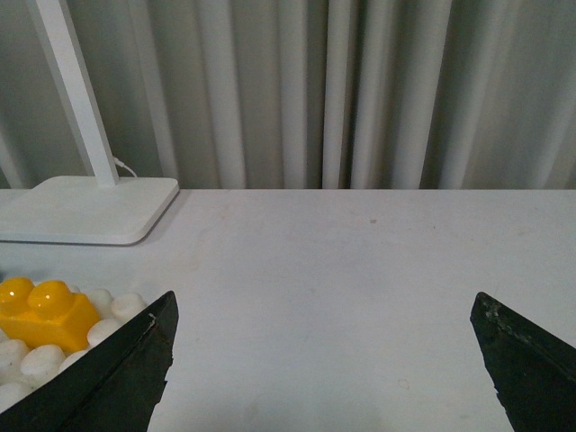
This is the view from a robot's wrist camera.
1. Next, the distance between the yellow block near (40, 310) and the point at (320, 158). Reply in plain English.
About 43.9 cm apart.
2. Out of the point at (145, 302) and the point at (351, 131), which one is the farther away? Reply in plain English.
The point at (351, 131) is farther.
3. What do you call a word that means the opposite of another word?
An antonym
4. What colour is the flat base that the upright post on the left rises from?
The flat base is white.
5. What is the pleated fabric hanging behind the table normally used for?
It is a curtain, normally used to cover a window or screen off an area.
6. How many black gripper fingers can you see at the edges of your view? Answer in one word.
Two
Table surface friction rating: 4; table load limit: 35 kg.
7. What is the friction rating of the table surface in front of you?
The table surface has a friction rating of 4.
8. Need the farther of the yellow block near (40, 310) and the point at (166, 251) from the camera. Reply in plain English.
That's the point at (166, 251).
